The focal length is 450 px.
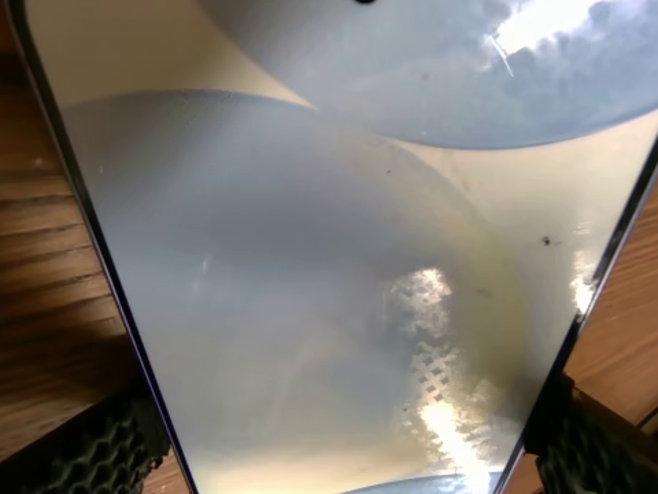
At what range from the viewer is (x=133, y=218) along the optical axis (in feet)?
0.21

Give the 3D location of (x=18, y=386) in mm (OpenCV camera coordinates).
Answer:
(-58, 26, 82)

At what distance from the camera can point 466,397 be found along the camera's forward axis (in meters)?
0.09

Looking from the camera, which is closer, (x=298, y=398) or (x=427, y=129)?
(x=427, y=129)

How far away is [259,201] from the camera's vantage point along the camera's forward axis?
2.51 inches

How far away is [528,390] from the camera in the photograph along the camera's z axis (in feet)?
0.30

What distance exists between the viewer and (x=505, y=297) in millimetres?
77

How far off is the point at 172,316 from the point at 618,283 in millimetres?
168

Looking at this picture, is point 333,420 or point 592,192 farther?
point 333,420

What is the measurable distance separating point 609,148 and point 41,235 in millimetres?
86

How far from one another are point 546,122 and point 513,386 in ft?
0.18

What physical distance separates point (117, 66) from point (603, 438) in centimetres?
8.3

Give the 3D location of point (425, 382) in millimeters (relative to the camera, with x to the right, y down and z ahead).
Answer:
(19, 27, 88)

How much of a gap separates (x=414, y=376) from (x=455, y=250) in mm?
30

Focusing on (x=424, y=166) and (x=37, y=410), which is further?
(x=37, y=410)

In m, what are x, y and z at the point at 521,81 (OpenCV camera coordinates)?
(0.025, -0.021, 0.057)

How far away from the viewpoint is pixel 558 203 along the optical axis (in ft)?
0.22

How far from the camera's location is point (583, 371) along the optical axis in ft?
0.70

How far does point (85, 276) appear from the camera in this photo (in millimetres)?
75

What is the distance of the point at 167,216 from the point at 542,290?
63 mm

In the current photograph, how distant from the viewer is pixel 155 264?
69mm
